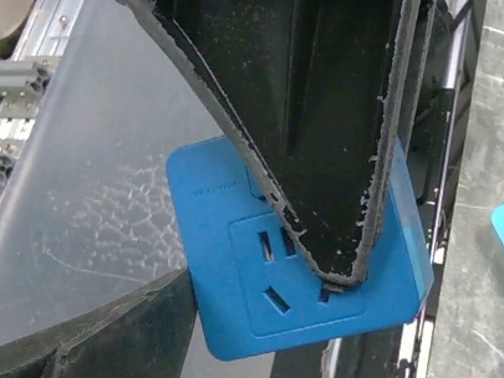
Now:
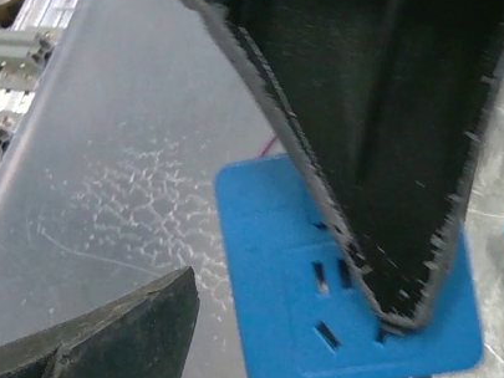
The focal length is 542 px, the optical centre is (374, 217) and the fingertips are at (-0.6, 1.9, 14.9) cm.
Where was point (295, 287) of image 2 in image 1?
[245, 257]
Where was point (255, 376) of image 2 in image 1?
[214, 342]
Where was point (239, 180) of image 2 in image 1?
[188, 161]
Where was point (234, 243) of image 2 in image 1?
[187, 220]
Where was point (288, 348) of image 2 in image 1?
[241, 314]
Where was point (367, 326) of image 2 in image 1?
[312, 288]
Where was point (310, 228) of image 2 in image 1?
[254, 200]
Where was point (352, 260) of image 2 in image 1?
[290, 225]
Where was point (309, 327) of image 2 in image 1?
[259, 293]
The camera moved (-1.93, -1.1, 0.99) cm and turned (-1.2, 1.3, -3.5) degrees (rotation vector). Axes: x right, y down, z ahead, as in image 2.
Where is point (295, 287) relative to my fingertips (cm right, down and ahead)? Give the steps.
In image 1: (245, 257)
Lens distortion: small
With the camera's turn undone = (245, 257) rotated by (1.2, -1.3, 3.5) degrees = (230, 237)
Disparity in x = 230 - 295 = -65 px
Pixels from centre = 230 - 374 = -144 px
Depth = (focal length * move right - pixels from centre * move ahead) / disparity = (542 * (-1.93) - (-144) * 0.99) / (-65) = (-1046.06 - (-142.56)) / (-65) = -903.5 / (-65) = 13.9 cm
Right of the camera = (x - centre x) * depth / focal length = (295 - 374) * 13.9 / 542 = -2.0 cm
Down from the camera = (y - centre y) * depth / focal length = (287 - 217) * 13.9 / 542 = 1.8 cm
Offset = (right, down, depth) - fingertips = (-2.0, 1.8, 13.9) - (-0.6, 1.9, 14.9) = (-1.4, -0.1, -1.0) cm
Between the fingers? yes
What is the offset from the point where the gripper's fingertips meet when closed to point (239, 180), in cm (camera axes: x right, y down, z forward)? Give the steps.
In image 1: (188, 161)
Lens distortion: small
With the camera's turn undone = (188, 161) rotated by (1.2, -1.3, 3.5) degrees = (178, 137)
Disparity in x = 178 - 239 = -61 px
Pixels from centre = 178 - 374 = -196 px
Depth = (focal length * move right - pixels from centre * move ahead) / disparity = (542 * (-1.93) - (-196) * 0.99) / (-61) = (-1046.06 - (-194.04)) / (-61) = -852.02 / (-61) = 14.0 cm
Right of the camera = (x - centre x) * depth / focal length = (239 - 374) * 14.0 / 542 = -3.5 cm
Down from the camera = (y - centre y) * depth / focal length = (180 - 217) * 14.0 / 542 = -1.0 cm
Offset = (right, down, depth) - fingertips = (-3.5, -1.0, 14.0) - (-0.6, 1.9, 14.9) = (-2.9, -2.9, -0.9) cm
Between the fingers? no
